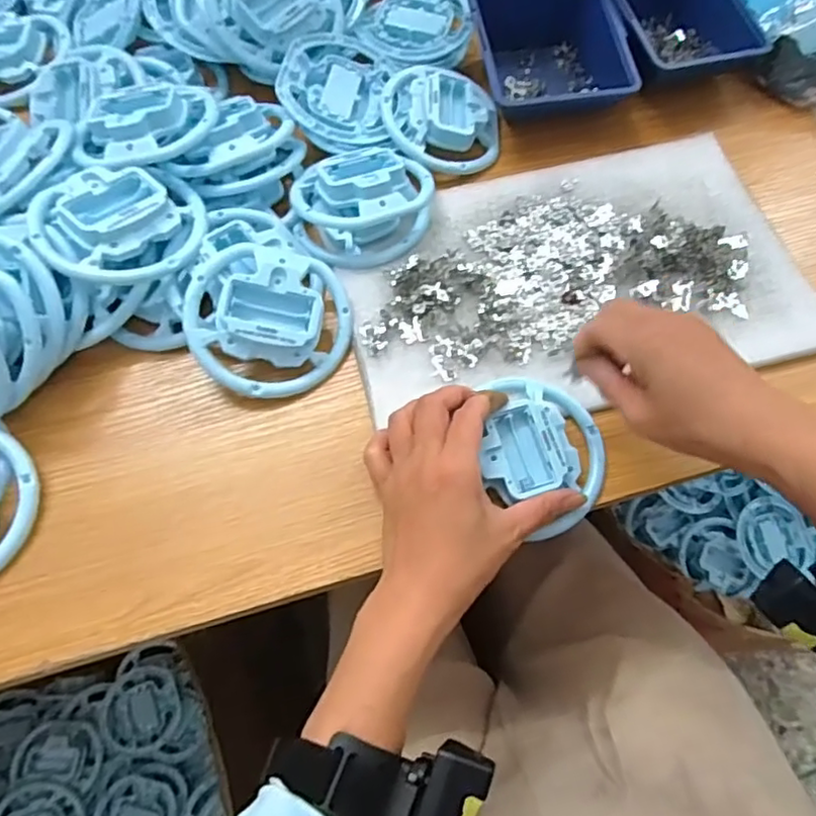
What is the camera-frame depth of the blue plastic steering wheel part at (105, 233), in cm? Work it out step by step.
Opposite edges: (26, 225), (207, 225)
Physical size across the line of sight ~ 12.0 cm
Size in the image = 207 - 26 = 181 px
Focal length ~ 630 px
Depth = focal length * physical size / size in the image = 630 * 12.0 / 181 = 41.8 cm
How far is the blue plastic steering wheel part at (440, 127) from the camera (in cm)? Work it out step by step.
Opposite edges: (382, 120), (499, 120)
Physical size across the line of sight ~ 9.5 cm
Size in the image = 499 - 382 = 117 px
Depth = focal length * physical size / size in the image = 630 * 9.5 / 117 = 51.2 cm
